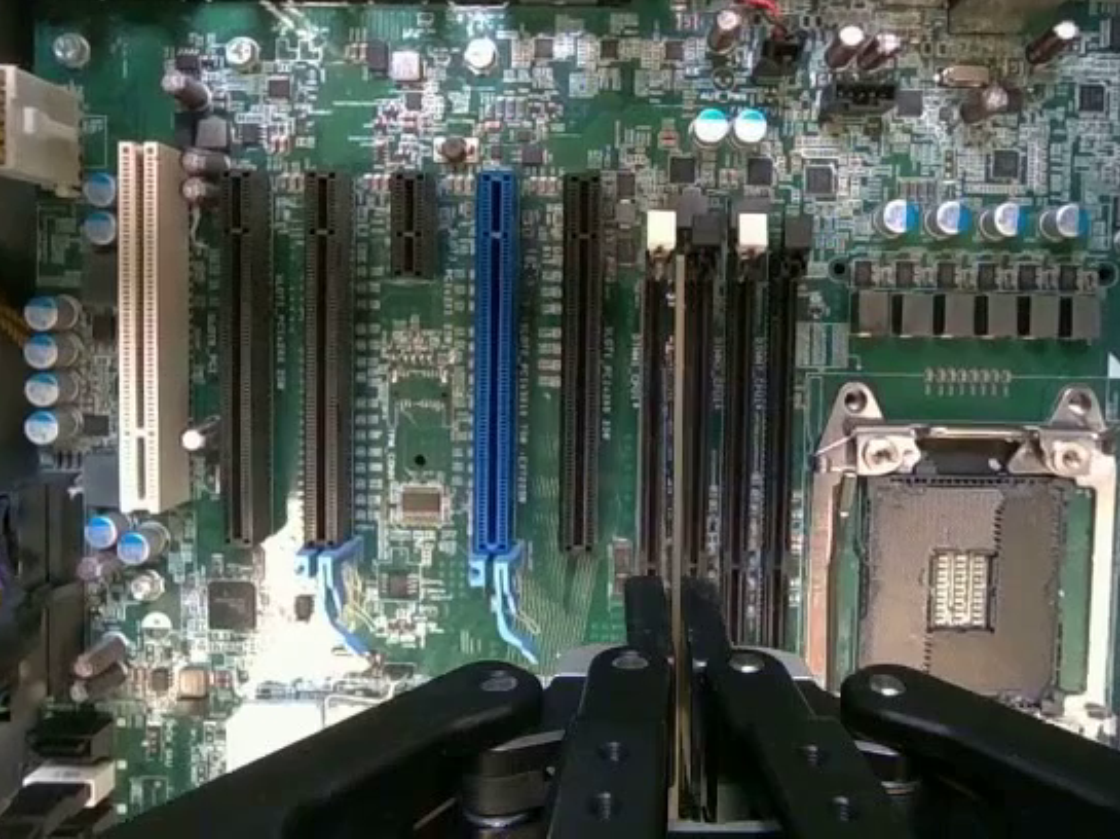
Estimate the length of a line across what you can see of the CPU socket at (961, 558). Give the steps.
Actual span ~ 7.8 cm
Edges: (807, 554), (1115, 563)
Span in pixels = sqrt((1115 - 807)**2 + (563 - 554)**2) = 308 px
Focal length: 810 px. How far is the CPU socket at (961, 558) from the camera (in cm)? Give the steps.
Distance from the camera = focal length * actual span / span in pixels = 810 * 7.8 / 308 = 20.5 cm
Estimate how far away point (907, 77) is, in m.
0.20
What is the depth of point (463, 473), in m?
0.20
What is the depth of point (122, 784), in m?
0.20
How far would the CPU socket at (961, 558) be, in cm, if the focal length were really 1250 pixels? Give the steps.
Distance from the camera = focal length * actual span / span in pixels = 1250 * 7.8 / 308 = 31.7 cm
